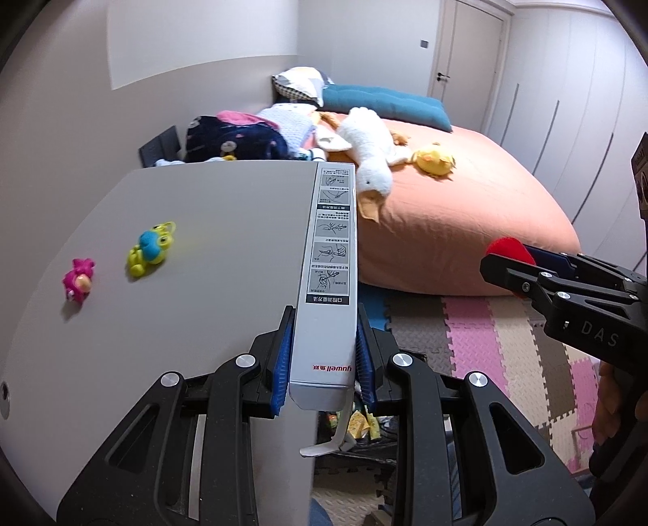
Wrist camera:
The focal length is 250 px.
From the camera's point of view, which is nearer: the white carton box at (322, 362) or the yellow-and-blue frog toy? white carton box
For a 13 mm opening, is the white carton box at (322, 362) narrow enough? no
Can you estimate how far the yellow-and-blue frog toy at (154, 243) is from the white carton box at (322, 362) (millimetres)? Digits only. 257
